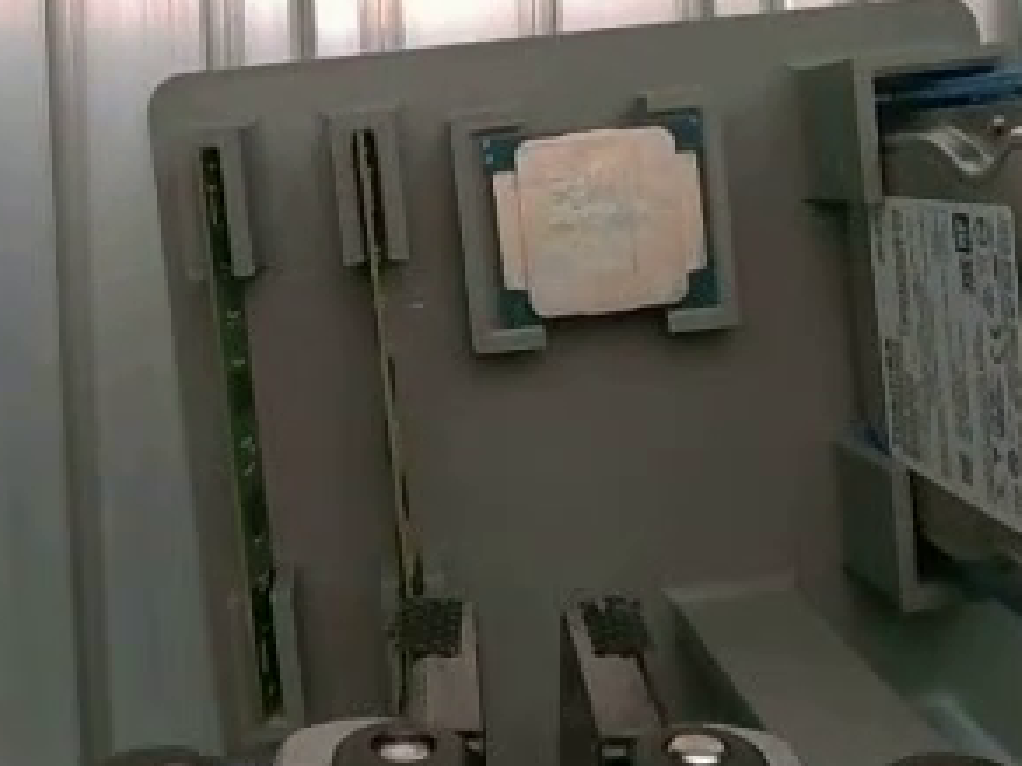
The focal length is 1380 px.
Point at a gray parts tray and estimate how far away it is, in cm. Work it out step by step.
Position in the image: (372, 215)
Opposite edges: (192, 464), (854, 397)
Size in pixels = √((854 - 192)² + (464 - 397)²) = 665 px
Real size ≈ 16.6 cm
Distance from the camera = focal length · real size / size in pixels = 1380 · 16.6 / 665 = 34.4 cm
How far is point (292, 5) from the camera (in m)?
0.346
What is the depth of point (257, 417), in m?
0.340
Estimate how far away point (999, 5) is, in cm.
35.1
